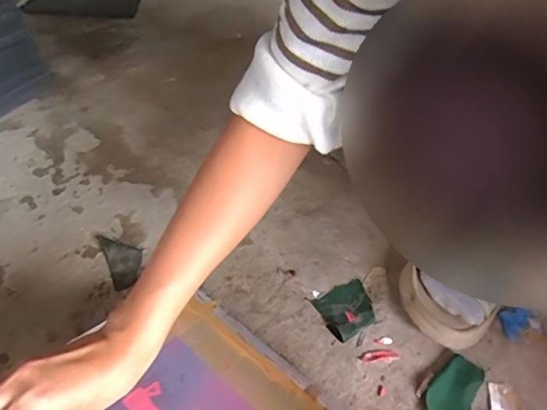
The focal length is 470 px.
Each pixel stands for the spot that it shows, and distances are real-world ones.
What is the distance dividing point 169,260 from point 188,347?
136 millimetres

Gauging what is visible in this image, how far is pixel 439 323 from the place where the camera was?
1.565ft

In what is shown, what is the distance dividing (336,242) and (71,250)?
328mm

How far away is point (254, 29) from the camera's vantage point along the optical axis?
0.929 metres

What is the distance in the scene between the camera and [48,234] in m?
0.593

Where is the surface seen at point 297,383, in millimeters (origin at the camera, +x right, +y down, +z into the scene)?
(22, 168, 440)

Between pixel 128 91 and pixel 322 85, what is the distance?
1.864ft

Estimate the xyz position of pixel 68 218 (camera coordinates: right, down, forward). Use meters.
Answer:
(-0.267, 0.018, 0.607)

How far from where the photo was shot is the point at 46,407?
0.301 metres

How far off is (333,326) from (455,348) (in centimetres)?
12.8

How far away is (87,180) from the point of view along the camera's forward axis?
65.1cm

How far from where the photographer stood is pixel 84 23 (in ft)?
3.017

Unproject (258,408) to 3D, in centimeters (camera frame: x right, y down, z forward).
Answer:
(-1.3, 17.9, 40.9)

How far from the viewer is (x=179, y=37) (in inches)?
35.44

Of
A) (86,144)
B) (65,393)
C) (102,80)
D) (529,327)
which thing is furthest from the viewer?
(102,80)

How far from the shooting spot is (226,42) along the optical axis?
89.2 centimetres

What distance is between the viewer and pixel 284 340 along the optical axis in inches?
19.98

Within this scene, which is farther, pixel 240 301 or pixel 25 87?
pixel 25 87

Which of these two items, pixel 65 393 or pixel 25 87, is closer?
pixel 65 393

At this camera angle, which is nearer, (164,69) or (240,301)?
(240,301)

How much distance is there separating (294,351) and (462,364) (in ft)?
0.564

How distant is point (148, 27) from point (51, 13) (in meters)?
0.206

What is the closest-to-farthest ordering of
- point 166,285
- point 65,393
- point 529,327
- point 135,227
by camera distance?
point 65,393 → point 166,285 → point 529,327 → point 135,227
